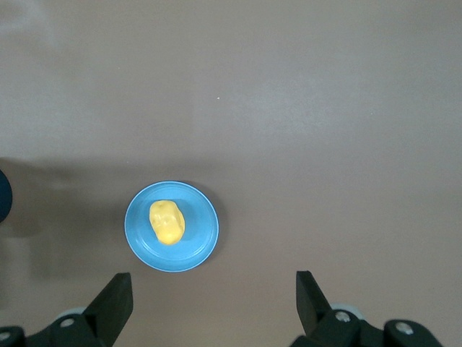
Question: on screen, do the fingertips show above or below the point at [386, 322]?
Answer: The fingertips appear above the point at [386, 322] in the photo.

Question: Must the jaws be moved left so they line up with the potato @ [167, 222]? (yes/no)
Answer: yes

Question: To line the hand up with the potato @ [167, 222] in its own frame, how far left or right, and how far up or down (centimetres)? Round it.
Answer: Move the gripper 11 cm to the left and 8 cm down.

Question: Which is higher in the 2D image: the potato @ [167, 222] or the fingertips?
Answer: In the 2D image, the potato @ [167, 222] appears higher than the fingertips.

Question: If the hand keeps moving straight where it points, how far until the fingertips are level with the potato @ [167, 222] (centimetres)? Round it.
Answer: Something like 38 cm.

